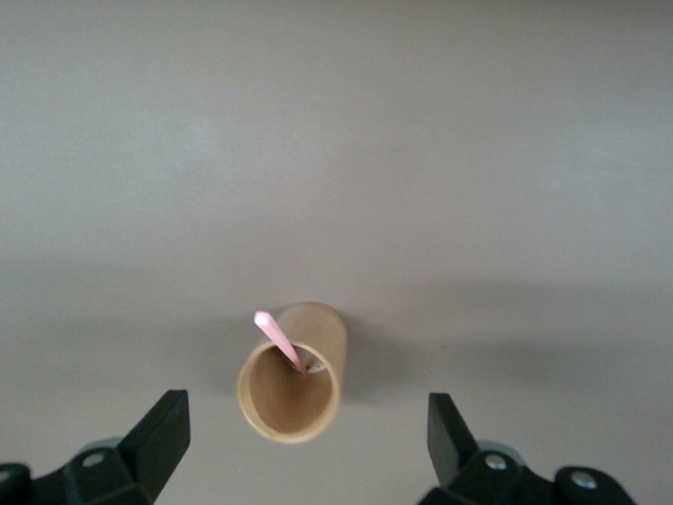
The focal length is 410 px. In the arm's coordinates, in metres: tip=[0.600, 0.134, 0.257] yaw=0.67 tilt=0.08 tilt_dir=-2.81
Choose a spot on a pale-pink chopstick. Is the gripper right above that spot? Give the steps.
Pale-pink chopstick: pixel (265, 320)
Where the gripper would land: (345, 288)
Offset right in the image: about -0.035 m
Offset up in the image: about 0.017 m (measured in the arm's xy plane; from this camera angle, the point appears below the landing spot)
Image right, in the arm's axes = (cos(yaw), sin(yaw)) = (cos(0.67), sin(0.67)) = (0.784, 0.621)
Image up, in the arm's axes = (-sin(yaw), cos(yaw)) = (-0.621, 0.784)
Move = offset right * image right + offset up * image up = -0.035 * (0.784, 0.621) + 0.017 * (-0.621, 0.784) = (-0.038, -0.008) m
Goal = tip + move = (0.600, 0.134) + (-0.038, -0.008) = (0.562, 0.126) m
Length of the move = sqrt((-0.038)^2 + (-0.008)^2) = 0.039 m
Lined up (within 0.02 m)? 0.039 >= 0.02, so no
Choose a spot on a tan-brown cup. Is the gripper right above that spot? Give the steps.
Tan-brown cup: pixel (290, 407)
Where the gripper would land: (345, 288)
Offset right in the image: about -0.048 m
Offset up in the image: about -0.100 m
Image right, in the arm's axes = (cos(yaw), sin(yaw)) = (cos(0.67), sin(0.67)) = (0.784, 0.621)
Image up, in the arm's axes = (-sin(yaw), cos(yaw)) = (-0.621, 0.784)
Move = offset right * image right + offset up * image up = -0.048 * (0.784, 0.621) + (-0.100) * (-0.621, 0.784) = (0.024, -0.108) m
Goal = tip + move = (0.600, 0.134) + (0.024, -0.108) = (0.624, 0.026) m
Length of the move = sqrt(0.024^2 + (-0.108)^2) = 0.111 m
Lined up (within 0.02 m)? 0.111 >= 0.02, so no
